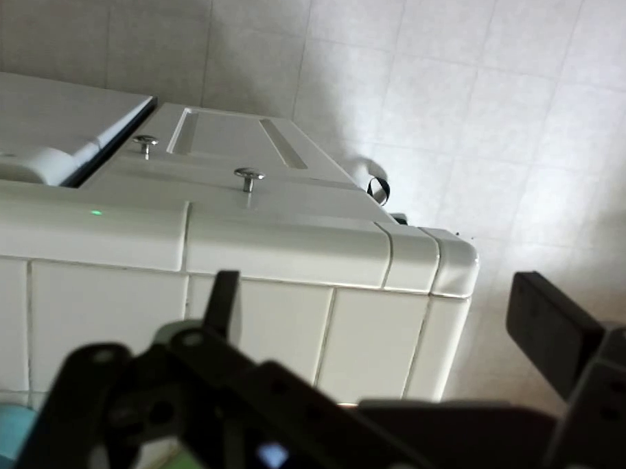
### Which has the larger depth value, point <503, 289> or point <140, 364>?
point <503, 289>

### How much farther from the viewer is point <417, 368> than point <163, 390>? Use centimeters. Round it.
33 cm

### quick q: point <157, 13> under 90 cm from the cam?
no

